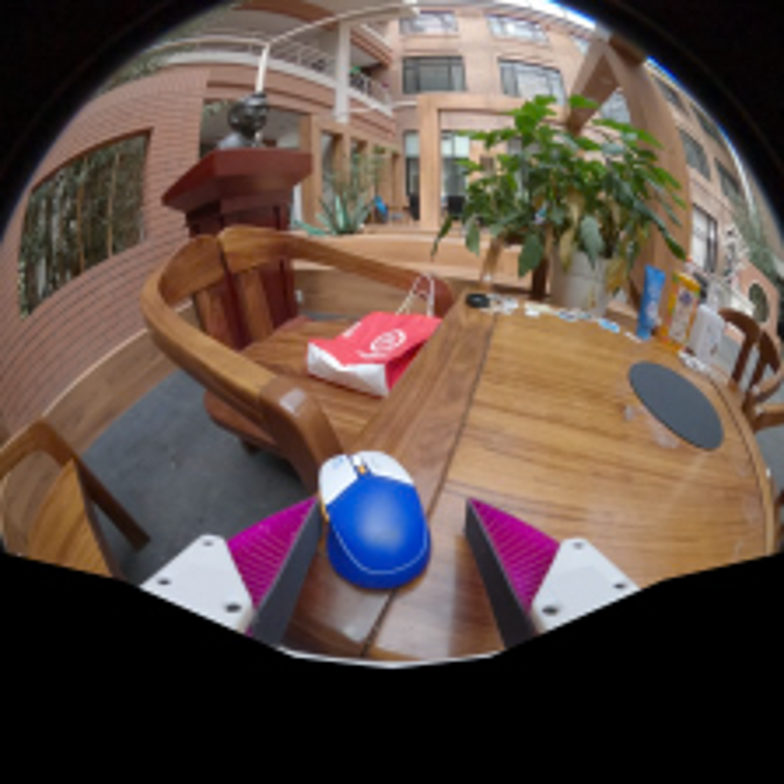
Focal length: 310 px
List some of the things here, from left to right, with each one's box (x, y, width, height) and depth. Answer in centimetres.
1. wooden chair: [140, 228, 276, 262]; 67.3 cm
2. red paper bag: [308, 312, 133, 84]; 65.8 cm
3. blue computer mouse: [318, 452, 112, 136]; 15.2 cm

